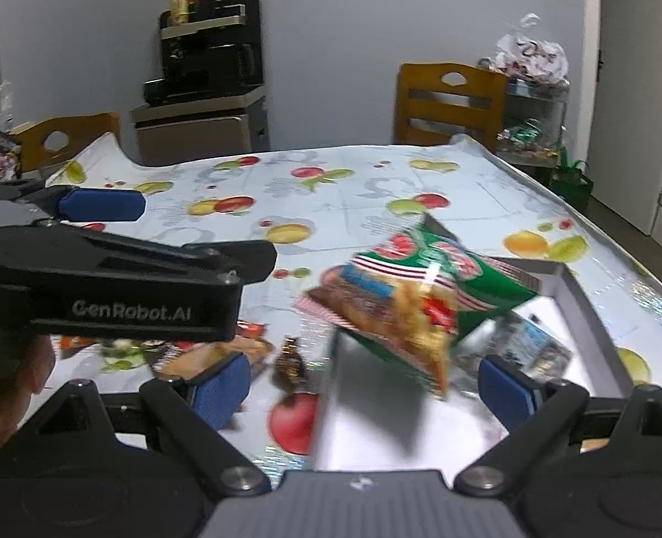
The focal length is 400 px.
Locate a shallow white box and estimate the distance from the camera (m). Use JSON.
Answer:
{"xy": [591, 317], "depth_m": 0.264}

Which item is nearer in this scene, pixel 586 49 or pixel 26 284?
pixel 26 284

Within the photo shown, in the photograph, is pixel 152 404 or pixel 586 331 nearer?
pixel 152 404

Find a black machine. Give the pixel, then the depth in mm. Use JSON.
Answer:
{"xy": [210, 53], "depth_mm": 1245}

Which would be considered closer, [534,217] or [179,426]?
[179,426]

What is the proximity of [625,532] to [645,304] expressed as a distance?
348 mm

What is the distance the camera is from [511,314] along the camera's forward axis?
10.39 inches

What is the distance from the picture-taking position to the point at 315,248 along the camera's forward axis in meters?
0.45

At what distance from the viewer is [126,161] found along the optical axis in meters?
0.77

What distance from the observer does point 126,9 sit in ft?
4.20

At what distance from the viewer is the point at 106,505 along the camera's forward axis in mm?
45

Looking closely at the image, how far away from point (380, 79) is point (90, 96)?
1.23 meters

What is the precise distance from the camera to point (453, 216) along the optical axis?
1.644ft

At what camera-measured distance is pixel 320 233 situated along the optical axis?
1.579ft

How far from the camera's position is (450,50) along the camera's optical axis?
4.386ft

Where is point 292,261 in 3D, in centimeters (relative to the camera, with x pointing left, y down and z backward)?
(4.0, -0.8, -43.0)

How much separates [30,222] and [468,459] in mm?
251

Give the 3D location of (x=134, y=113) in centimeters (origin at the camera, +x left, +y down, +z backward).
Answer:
(66.1, -50.7, -117.7)

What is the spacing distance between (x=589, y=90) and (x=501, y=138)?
564mm
